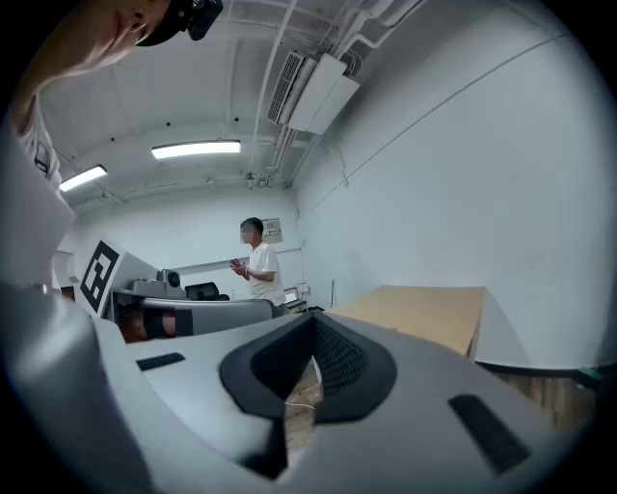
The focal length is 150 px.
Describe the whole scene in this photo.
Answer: A fisheye view from a grey and black gripper shows a plain room with white walls and exposed pipes on the ceiling. A person in a white T-shirt stands in the background near some equipment, and part of another person's face and cap shows at the upper left. A light wood-coloured surface stands to the right, and a black and white square marker is on the left.
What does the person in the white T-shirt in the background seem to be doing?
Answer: Standing and holding something in their hands
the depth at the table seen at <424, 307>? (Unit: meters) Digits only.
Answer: 0.73
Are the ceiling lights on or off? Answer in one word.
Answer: On
